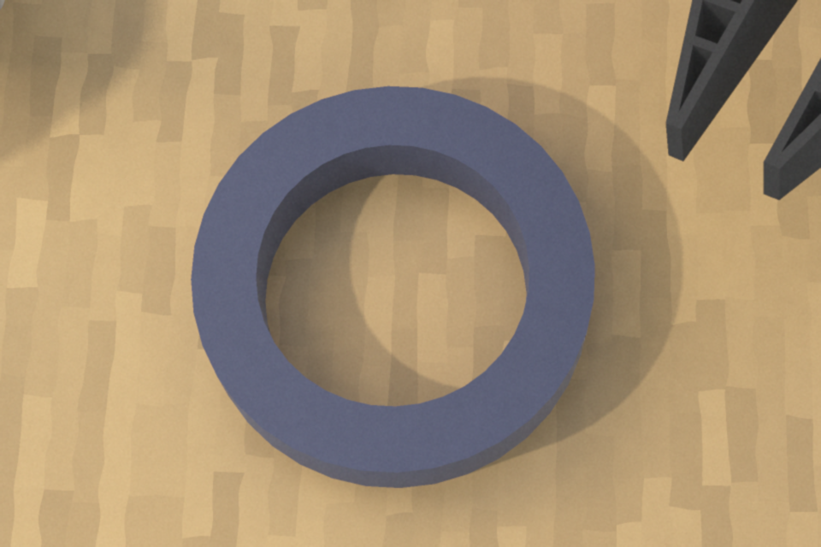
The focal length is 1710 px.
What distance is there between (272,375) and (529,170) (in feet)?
0.304

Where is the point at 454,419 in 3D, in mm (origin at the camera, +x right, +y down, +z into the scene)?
(12, 39, 463)

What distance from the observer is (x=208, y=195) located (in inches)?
20.05

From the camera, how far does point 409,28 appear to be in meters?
0.523

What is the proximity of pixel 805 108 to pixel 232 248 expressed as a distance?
6.98 inches

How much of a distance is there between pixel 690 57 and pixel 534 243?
109 mm

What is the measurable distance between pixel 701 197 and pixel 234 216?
13.7 centimetres

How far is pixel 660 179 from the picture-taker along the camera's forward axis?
19.94 inches

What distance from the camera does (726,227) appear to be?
501 mm

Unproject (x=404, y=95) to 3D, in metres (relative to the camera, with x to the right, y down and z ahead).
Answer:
(-0.002, -0.051, 0.491)

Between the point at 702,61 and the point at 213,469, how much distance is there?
189mm

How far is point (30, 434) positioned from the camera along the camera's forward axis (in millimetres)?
489

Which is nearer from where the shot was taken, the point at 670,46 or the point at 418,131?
the point at 418,131

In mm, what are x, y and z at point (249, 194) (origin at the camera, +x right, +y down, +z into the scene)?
(-46, -22, 483)

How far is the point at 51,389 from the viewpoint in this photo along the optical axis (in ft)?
1.618

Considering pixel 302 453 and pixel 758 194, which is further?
pixel 758 194

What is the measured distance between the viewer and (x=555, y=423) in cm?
48.6

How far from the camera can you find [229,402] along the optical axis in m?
0.490

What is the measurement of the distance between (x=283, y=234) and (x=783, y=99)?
0.508ft

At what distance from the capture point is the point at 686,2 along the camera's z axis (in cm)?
52.3
